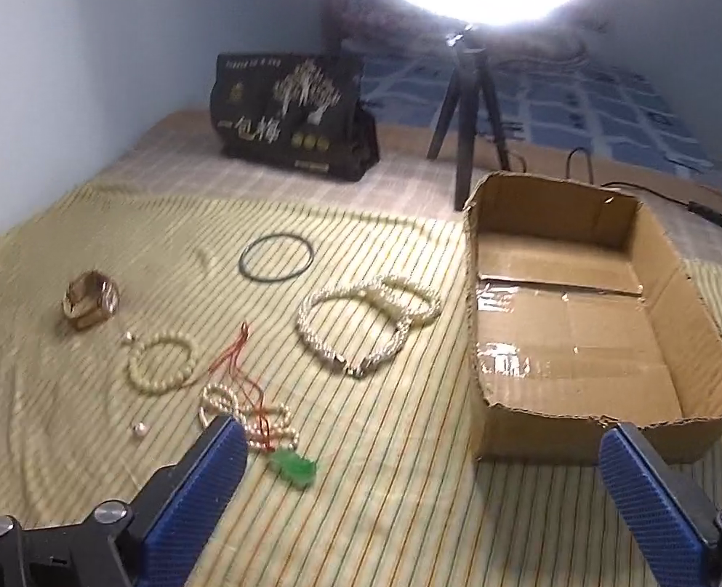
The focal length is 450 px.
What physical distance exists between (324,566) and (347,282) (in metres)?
0.24

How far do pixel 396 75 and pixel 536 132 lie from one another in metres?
0.41

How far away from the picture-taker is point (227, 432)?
9.9 cm

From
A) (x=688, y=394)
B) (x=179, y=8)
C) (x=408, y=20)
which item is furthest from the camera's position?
(x=408, y=20)

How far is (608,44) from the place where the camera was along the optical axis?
1.26 meters

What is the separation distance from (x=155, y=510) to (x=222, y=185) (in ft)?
1.68

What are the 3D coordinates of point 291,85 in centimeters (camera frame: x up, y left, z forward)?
(25.2, 9.1, 50.4)

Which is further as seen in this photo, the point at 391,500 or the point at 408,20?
the point at 408,20

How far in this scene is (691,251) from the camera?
40.3cm

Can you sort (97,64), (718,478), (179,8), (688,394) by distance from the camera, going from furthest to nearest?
(179,8)
(97,64)
(688,394)
(718,478)

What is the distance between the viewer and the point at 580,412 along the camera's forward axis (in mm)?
263

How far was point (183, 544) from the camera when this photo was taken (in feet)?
0.24

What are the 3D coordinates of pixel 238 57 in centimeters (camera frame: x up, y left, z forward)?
(31.2, 17.3, 52.5)

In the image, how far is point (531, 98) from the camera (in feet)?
2.81

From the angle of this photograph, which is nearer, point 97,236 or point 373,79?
point 97,236

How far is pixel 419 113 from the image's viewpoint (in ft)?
2.43

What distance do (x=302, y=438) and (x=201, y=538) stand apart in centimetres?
19.9

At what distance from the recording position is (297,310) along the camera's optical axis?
0.36m

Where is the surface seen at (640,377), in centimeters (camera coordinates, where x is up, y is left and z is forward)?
(-6.3, -20.3, 27.9)

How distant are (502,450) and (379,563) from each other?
9.4cm

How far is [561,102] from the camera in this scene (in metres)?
0.85

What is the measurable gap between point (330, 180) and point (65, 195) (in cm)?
38.6
